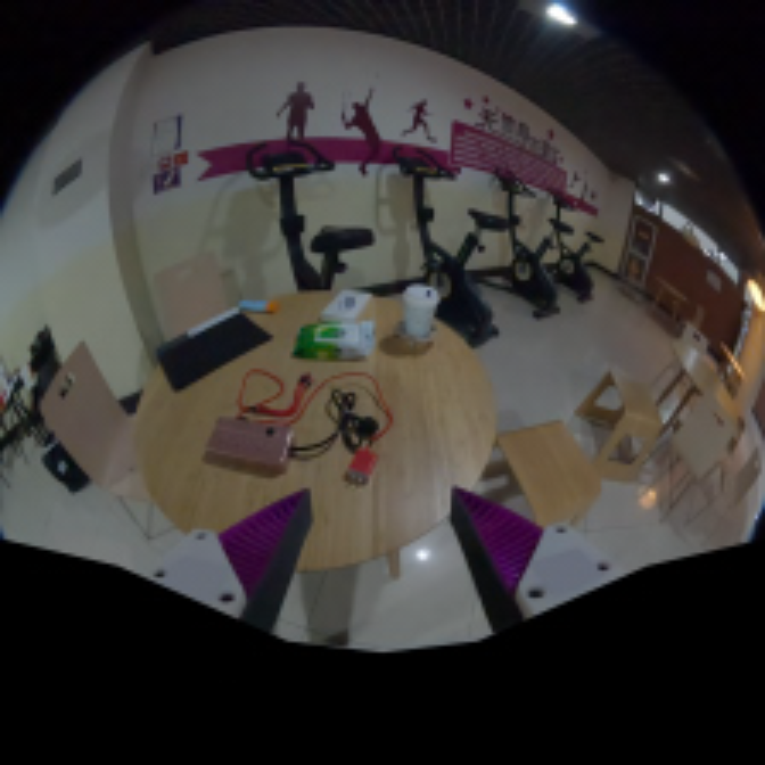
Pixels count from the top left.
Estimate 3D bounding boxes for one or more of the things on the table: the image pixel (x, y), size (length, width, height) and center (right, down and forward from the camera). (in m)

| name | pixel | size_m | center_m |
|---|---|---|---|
| pink power bank | [261, 449] | [0.162, 0.087, 0.032] | [-0.241, 0.120, 0.498] |
| black cable | [356, 432] | [0.183, 0.129, 0.030] | [-0.076, 0.083, 0.559] |

